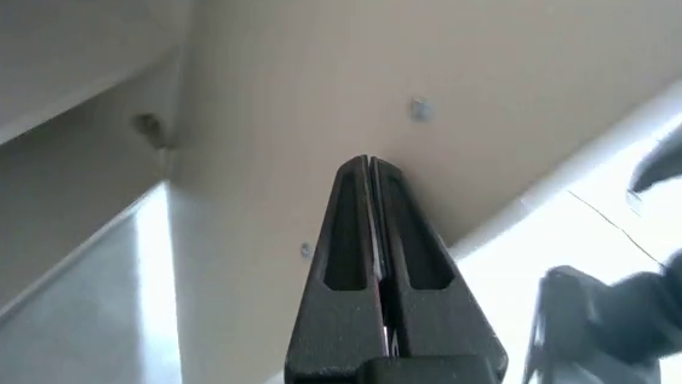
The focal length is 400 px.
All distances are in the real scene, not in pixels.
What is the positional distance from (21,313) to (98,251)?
0.426 ft

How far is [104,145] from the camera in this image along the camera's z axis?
601 mm

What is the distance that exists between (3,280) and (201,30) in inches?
15.00

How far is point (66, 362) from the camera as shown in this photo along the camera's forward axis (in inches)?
22.11

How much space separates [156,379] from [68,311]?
169mm

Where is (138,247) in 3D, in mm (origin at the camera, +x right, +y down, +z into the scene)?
(-351, 97, 681)

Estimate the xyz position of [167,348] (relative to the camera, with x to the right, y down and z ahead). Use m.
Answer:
(-0.280, 0.253, 0.634)

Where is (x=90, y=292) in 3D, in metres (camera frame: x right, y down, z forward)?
(-0.394, 0.158, 0.614)

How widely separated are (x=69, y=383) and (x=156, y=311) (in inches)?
5.73

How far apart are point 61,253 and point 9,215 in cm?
8.3

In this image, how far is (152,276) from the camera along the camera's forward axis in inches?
26.44

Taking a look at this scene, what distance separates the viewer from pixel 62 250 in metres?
0.510

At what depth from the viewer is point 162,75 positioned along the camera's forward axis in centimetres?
50.8

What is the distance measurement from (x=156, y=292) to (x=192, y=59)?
40.9 centimetres

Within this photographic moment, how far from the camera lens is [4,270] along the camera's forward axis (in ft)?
1.549

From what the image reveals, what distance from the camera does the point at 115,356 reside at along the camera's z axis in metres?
0.594

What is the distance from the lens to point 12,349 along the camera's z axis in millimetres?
541

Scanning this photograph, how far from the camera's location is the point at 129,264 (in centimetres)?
66.2
